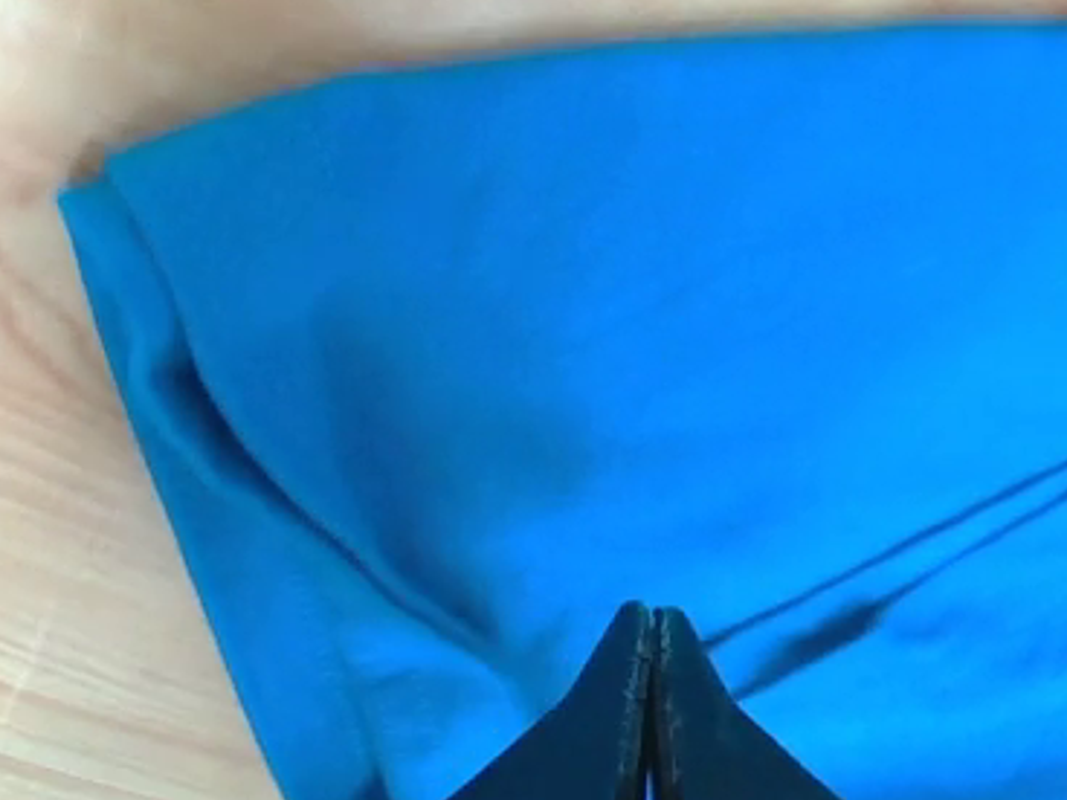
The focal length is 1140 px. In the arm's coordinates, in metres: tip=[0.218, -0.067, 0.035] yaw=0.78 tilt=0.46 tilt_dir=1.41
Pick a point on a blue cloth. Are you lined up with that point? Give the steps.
Blue cloth: at (1065, 398)
Spot straight below the gripper: (581, 526)
Error right in the image ≈ 0.087 m
Error up in the image ≈ 0.005 m
Image right, in the arm's axes = (cos(yaw), sin(yaw)) = (cos(0.78), sin(0.78)) = (0.711, 0.703)
Image up, in the arm's axes = (-sin(yaw), cos(yaw)) = (-0.703, 0.711)
Move = error right · image right + error up · image up = 0.087 · (0.711, 0.703) + 0.005 · (-0.703, 0.711) = (0.058, 0.065) m
Target = tip + move = (0.218, -0.067) + (0.058, 0.065) = (0.276, -0.002) m
Distance to move = √(0.058² + 0.065²) = 0.087 m
Lined up (within 0.02 m)? 0.087 ≥ 0.02, so no
